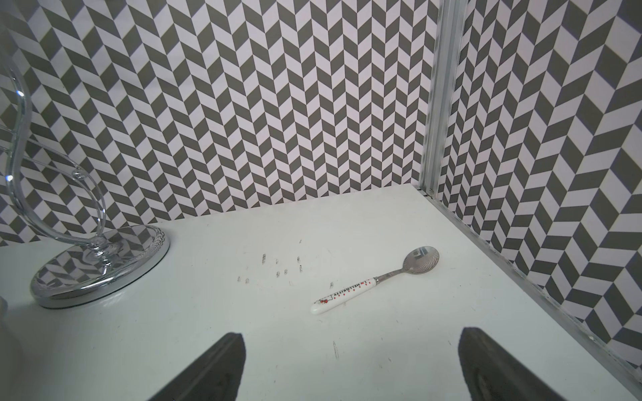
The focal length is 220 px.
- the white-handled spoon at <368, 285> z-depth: 27.9 cm
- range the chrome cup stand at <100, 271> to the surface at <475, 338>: 42.8 cm
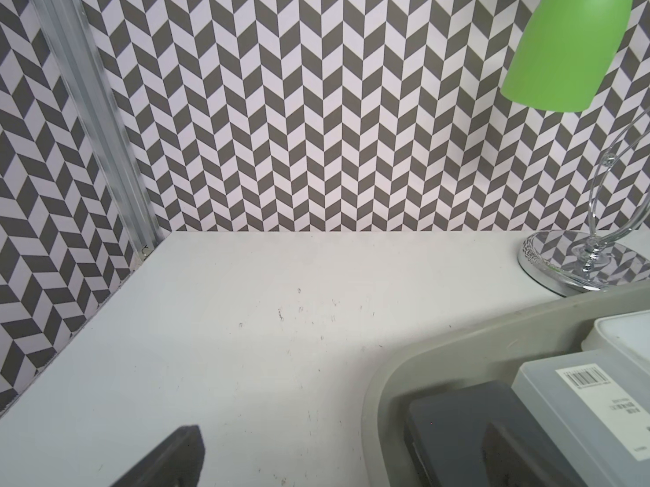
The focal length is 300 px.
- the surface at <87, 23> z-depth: 33.9 cm
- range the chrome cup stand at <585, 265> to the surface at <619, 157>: 21.2 cm
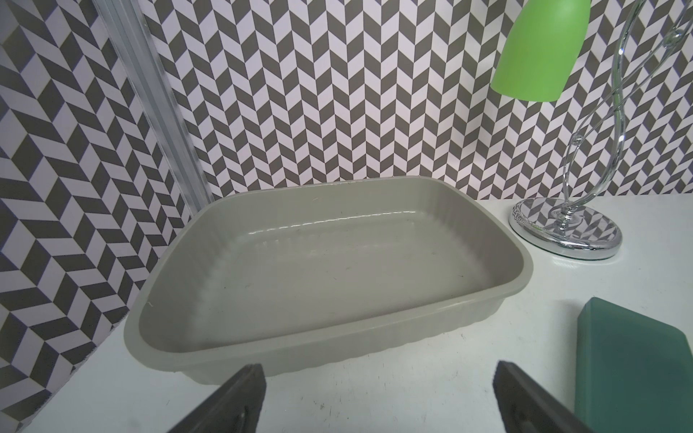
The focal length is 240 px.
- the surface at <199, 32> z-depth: 33.9 cm
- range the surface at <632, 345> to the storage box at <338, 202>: 35.5 cm
